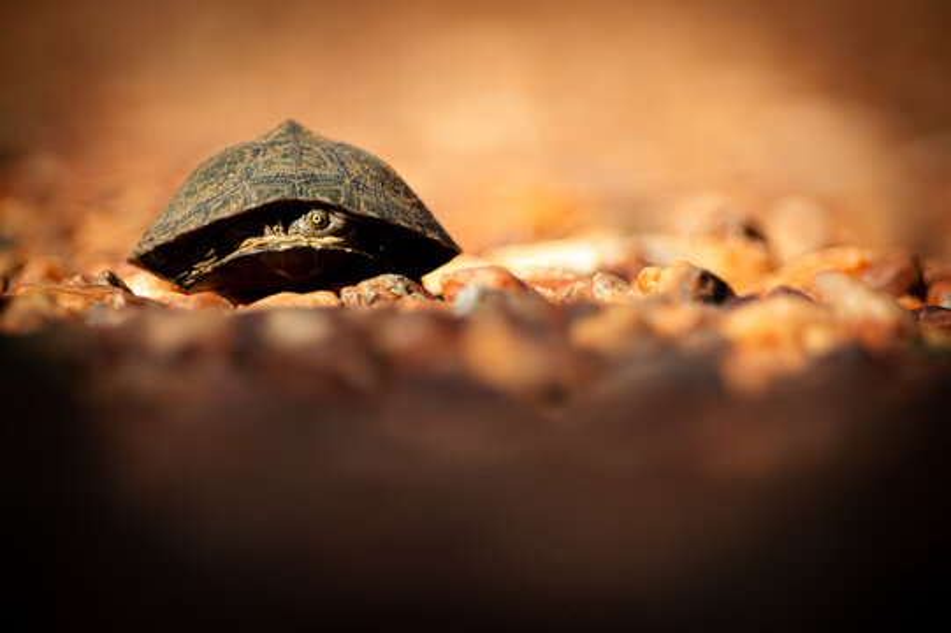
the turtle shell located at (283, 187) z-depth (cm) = 19.7
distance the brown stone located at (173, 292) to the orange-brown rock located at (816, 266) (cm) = 23.4
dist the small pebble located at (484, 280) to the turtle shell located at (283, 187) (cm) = 6.9
